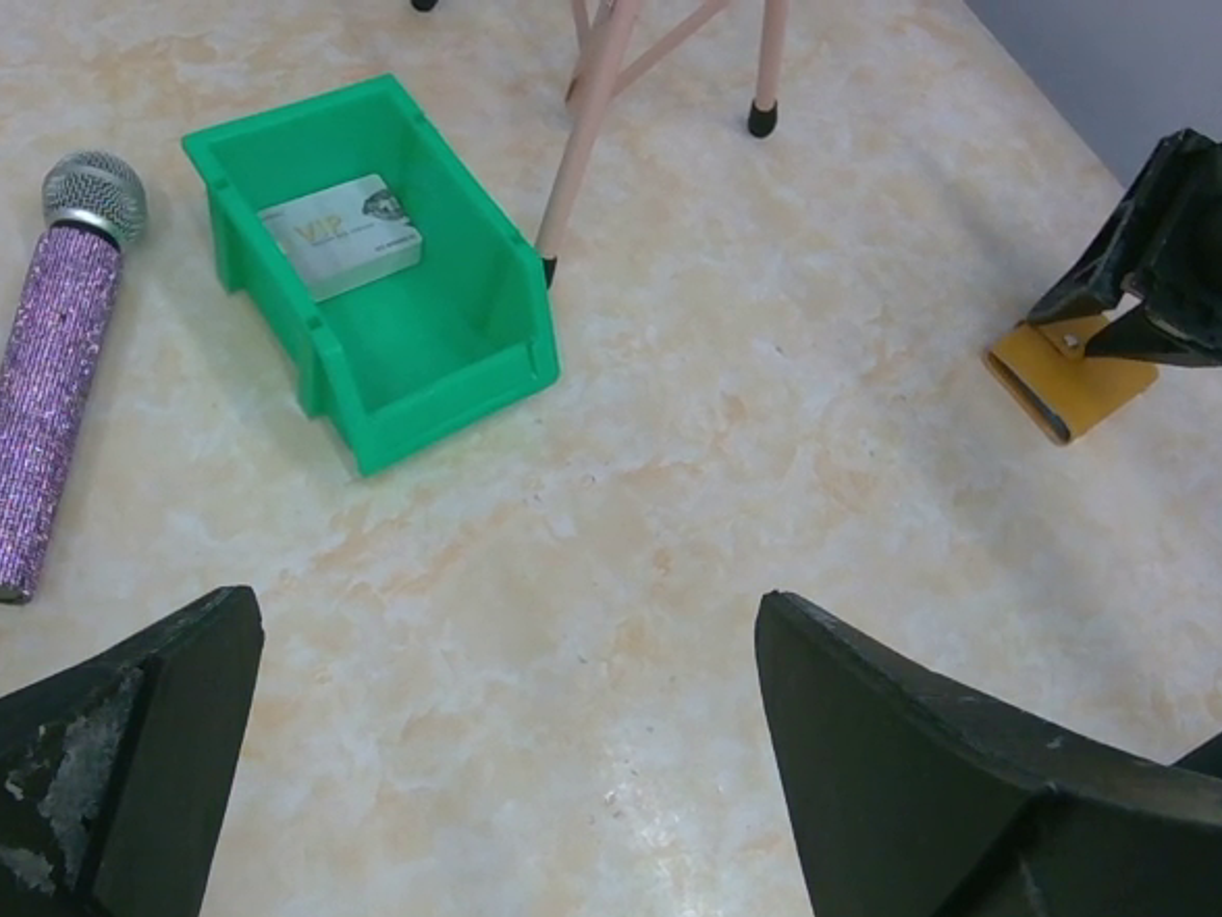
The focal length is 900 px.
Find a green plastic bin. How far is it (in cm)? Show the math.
Position in the image: (422, 352)
Edges: (297, 104), (459, 430)
Span in pixels = √((459 - 297)² + (430 - 104)²) = 364 px
Actual span ≈ 18.4 cm
Distance = focal length × actual span / span in pixels = 900 × 18.4 / 364 = 45.5 cm
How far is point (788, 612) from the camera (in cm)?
13.1
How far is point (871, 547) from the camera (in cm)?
50.1
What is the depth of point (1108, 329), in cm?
56.4
